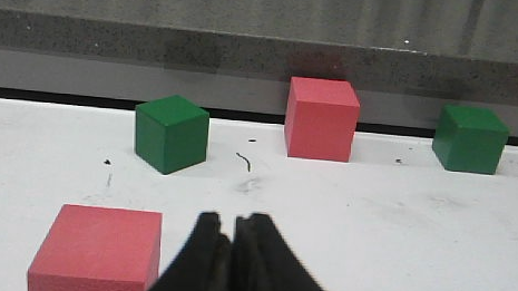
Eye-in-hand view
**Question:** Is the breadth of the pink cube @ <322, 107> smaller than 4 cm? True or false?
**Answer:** false

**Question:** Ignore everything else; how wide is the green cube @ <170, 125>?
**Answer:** 6.4 cm

